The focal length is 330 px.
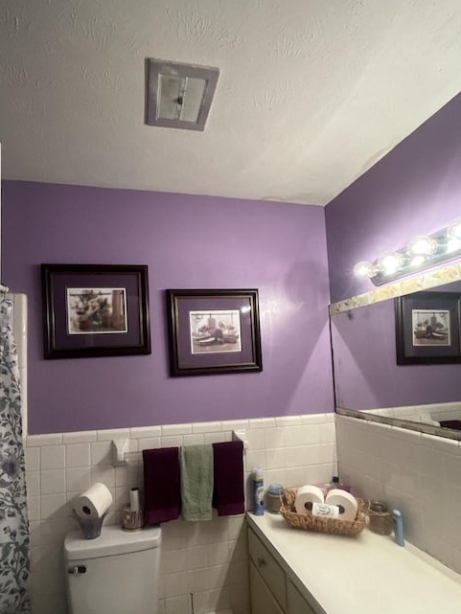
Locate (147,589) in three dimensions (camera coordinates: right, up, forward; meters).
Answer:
(-0.36, -1.21, 1.24)

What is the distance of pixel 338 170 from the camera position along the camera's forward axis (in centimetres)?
170

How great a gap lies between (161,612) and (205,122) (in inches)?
84.4

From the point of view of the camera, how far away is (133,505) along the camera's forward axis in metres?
1.37

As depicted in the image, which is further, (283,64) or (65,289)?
(65,289)

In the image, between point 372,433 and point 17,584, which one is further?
point 372,433

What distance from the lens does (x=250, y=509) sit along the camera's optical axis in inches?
62.1

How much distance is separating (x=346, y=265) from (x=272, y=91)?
93 centimetres

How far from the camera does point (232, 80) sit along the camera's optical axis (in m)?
1.15

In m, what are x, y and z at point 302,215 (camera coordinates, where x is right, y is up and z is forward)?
(0.40, 0.50, 1.98)

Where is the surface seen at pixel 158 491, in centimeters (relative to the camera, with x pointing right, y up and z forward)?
(-33, -86, 140)

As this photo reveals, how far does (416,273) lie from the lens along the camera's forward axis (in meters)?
1.43

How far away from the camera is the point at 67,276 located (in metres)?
1.54

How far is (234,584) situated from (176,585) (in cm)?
30

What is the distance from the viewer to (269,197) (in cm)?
191

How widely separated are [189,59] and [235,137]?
1.24ft

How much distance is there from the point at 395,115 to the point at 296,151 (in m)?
0.37

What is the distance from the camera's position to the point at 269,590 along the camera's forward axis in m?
1.31

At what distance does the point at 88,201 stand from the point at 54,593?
184 cm

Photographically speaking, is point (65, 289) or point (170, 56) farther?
point (65, 289)

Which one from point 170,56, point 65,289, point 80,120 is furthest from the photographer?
point 65,289

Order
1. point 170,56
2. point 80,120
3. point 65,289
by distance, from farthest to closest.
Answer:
1. point 65,289
2. point 80,120
3. point 170,56

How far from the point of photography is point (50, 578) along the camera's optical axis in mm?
1276
